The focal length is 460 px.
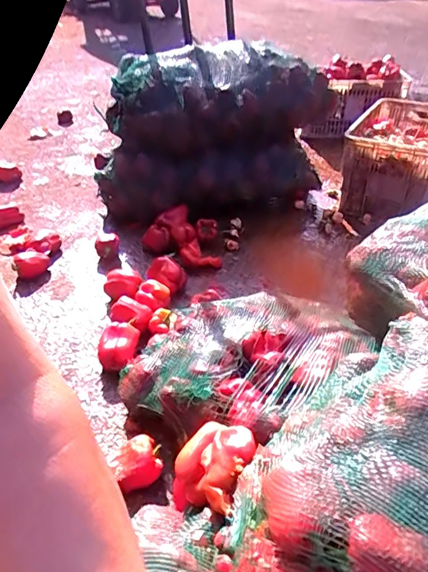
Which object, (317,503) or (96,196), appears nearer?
(317,503)

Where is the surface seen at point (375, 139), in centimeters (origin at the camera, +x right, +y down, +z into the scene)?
(53.6, -48.7, 151.3)

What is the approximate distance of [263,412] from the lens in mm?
784

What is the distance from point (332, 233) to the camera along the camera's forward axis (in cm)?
157.2

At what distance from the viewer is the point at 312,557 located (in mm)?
515

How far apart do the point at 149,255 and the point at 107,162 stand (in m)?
0.40

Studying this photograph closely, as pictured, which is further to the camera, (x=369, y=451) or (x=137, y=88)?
(x=137, y=88)

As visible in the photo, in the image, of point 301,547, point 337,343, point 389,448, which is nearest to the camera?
point 301,547

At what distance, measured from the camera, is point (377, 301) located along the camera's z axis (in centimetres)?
89.5

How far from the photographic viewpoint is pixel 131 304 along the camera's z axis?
1.17 meters

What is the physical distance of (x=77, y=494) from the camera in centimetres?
26.0

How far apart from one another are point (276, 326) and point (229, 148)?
30.82 inches

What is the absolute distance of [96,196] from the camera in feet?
5.86

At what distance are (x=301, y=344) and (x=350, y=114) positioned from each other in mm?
1653

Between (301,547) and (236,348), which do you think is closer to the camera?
(301,547)

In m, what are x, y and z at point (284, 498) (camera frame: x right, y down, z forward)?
(0.085, 0.257, 0.551)

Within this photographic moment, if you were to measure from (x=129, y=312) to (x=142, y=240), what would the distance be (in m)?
0.39

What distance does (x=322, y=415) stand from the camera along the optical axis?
666mm

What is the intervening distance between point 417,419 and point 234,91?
46.62 inches

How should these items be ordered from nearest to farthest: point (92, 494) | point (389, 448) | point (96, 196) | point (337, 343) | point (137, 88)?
point (92, 494), point (389, 448), point (337, 343), point (137, 88), point (96, 196)

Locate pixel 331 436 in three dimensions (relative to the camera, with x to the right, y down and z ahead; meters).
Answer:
(0.160, 0.205, 0.622)

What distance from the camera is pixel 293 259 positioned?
146.4 centimetres

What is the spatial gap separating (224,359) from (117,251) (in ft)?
2.33
